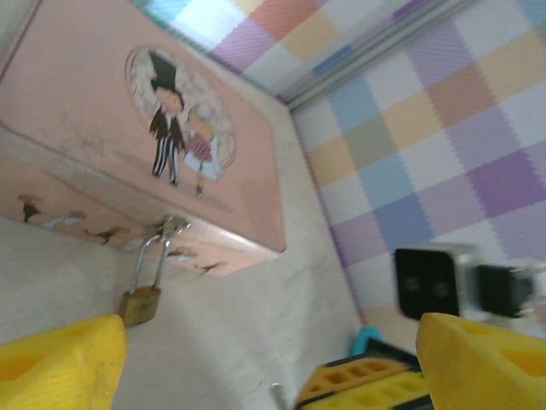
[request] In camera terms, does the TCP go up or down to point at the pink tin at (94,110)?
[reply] up
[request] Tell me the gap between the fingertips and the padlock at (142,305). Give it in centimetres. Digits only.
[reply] 18.7
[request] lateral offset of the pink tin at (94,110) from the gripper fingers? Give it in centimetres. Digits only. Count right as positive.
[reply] -10.7
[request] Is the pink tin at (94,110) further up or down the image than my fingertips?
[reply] up
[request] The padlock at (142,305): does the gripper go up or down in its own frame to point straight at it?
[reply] down
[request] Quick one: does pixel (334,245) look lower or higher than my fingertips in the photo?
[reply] higher
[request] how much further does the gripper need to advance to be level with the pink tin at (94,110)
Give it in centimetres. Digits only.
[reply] 14.1
